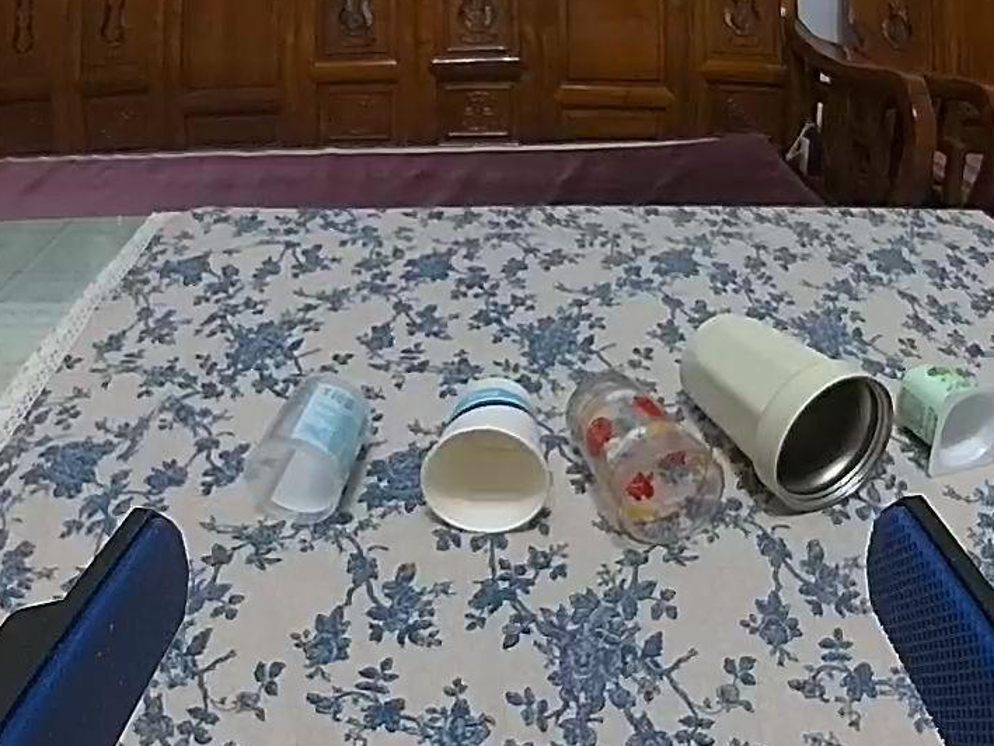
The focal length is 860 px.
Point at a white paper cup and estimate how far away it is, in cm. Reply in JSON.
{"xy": [480, 471], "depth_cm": 47.2}
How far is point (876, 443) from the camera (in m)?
0.500
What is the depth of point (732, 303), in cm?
74.1
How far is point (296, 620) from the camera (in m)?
0.413
